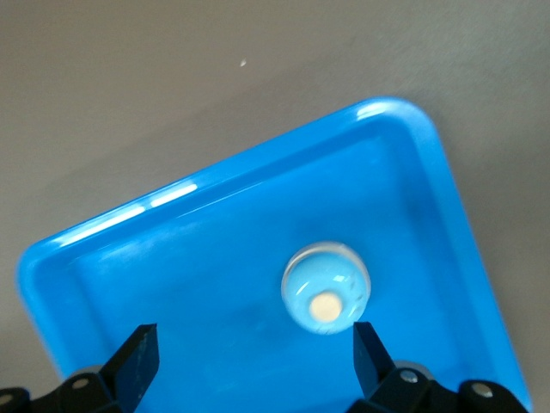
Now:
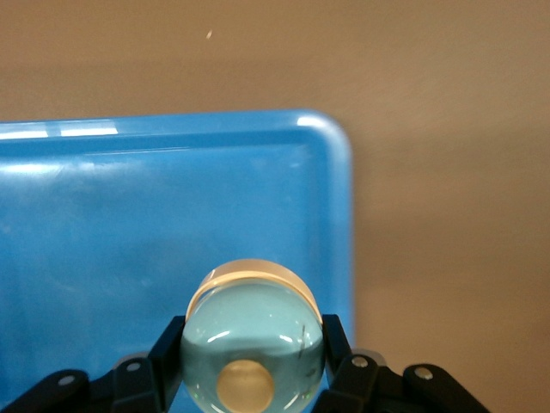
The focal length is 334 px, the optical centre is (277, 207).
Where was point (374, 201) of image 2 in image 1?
[480, 169]
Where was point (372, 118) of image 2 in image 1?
[447, 77]
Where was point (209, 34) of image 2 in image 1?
[243, 62]
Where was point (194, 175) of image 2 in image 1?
[273, 206]
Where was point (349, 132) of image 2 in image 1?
[424, 103]
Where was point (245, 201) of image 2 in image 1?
[333, 216]
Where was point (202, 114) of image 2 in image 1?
[262, 145]
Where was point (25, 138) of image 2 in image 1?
[117, 224]
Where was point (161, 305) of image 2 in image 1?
[282, 344]
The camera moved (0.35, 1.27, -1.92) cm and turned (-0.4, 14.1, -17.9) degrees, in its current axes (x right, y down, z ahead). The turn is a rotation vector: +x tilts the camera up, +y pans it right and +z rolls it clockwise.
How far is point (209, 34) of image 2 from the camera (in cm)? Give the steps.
Match in image 1: (243, 62)
Lens distortion: small
With the camera's turn undone = (243, 62) rotated by (0.4, -14.1, 17.9) degrees = (207, 37)
Parallax in y = 37 - 34 = 3 px, too small to triangulate
Depth by eye ≈ 25.0 cm
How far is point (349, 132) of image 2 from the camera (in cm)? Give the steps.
Match in image 1: (424, 103)
Lens distortion: small
With the camera's turn undone = (424, 103) rotated by (0.4, -14.1, 17.9) degrees = (358, 143)
Parallax in y = 143 - 132 = 11 px
Pixels from centre = 143 - 207 = -64 px
Depth = (focal length * move down - pixels from centre * move ahead) / parallax = (334 * 1.27 - (-64) * (-1.92)) / 11 = (424.18 - 122.88) / 11 = 301.3 / 11 = 27.4 cm
